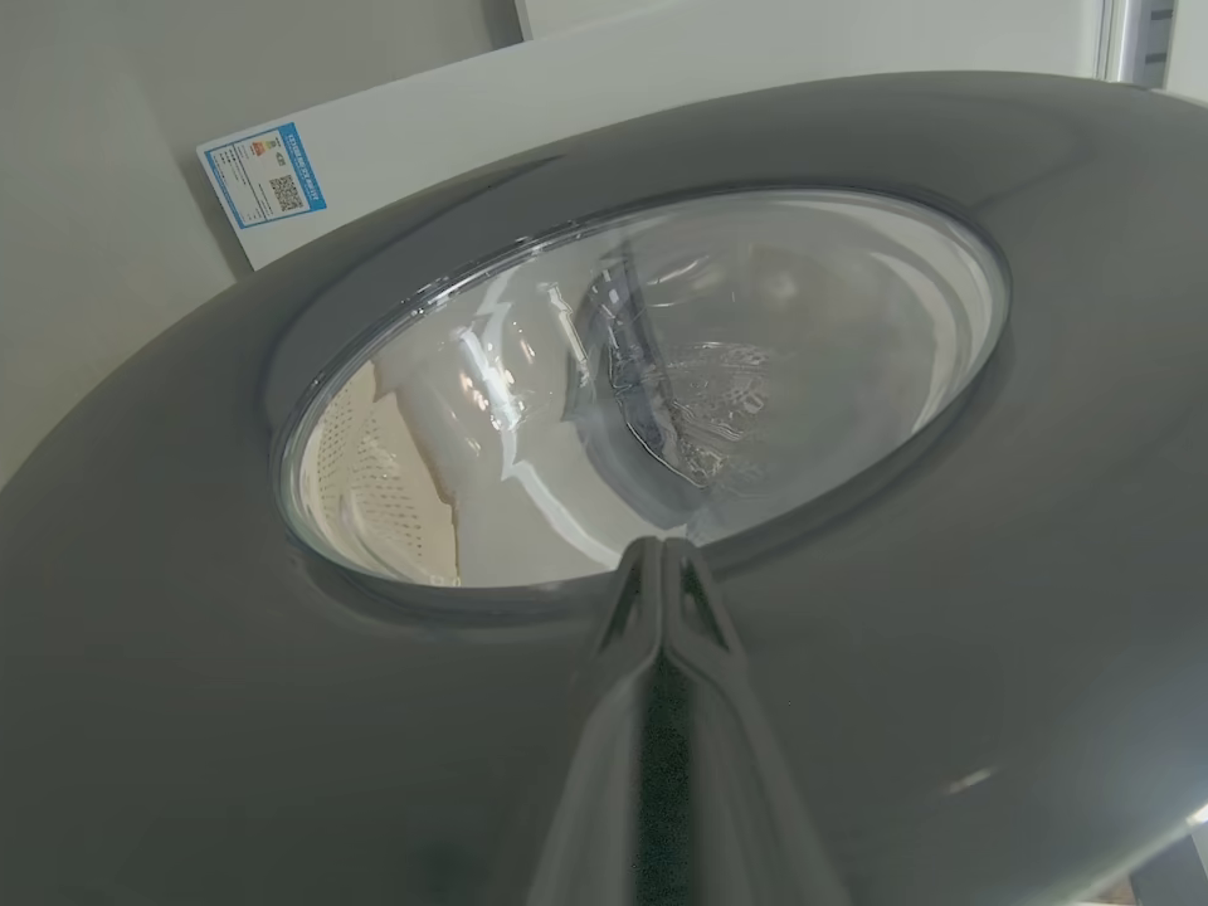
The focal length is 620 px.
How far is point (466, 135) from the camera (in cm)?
45.1
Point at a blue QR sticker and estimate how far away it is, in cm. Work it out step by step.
Location: (266, 184)
Edges: (247, 135), (279, 220)
Span in pixels = sqrt((279 - 247)^2 + (220 - 135)^2) = 91 px
Physical span ≈ 7.0 cm
Distance = focal length * physical span / span in pixels = 620 * 7.0 / 91 = 47.7 cm
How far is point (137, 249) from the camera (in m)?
0.49
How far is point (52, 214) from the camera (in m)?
0.43
